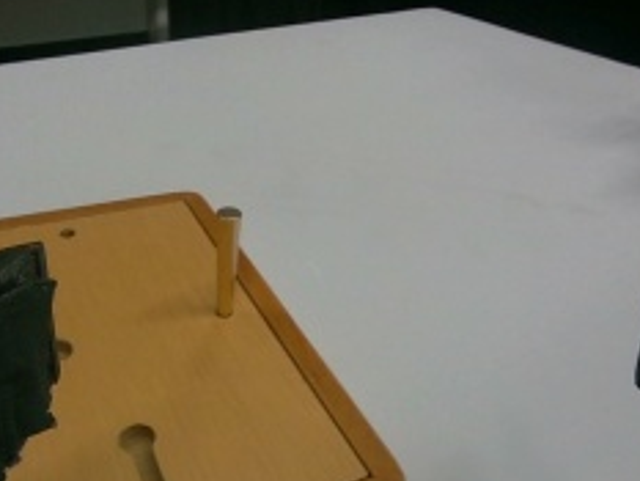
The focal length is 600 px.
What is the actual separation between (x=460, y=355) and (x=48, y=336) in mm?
184

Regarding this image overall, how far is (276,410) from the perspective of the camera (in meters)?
0.174

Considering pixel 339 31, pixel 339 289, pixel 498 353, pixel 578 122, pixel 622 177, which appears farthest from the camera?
pixel 339 31

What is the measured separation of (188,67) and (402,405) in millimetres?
368

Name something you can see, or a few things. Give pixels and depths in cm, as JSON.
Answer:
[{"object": "board", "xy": [163, 383], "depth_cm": 17.8}, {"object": "slim metal pin", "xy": [226, 259], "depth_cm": 19.4}]

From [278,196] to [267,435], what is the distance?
0.575ft

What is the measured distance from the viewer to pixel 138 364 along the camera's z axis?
184mm

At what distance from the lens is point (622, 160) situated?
41.0 cm

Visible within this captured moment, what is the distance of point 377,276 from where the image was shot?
272mm

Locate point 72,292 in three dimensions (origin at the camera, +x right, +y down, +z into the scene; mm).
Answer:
(-88, 19, 208)

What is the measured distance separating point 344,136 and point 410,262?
0.142 metres

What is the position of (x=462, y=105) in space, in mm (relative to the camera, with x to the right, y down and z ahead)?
(111, -105, 472)

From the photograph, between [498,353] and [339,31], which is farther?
[339,31]

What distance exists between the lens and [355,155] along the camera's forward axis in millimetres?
377

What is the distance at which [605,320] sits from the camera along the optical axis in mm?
264

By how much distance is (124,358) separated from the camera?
185mm

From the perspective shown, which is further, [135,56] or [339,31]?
[339,31]

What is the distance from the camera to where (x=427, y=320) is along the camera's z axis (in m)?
0.250
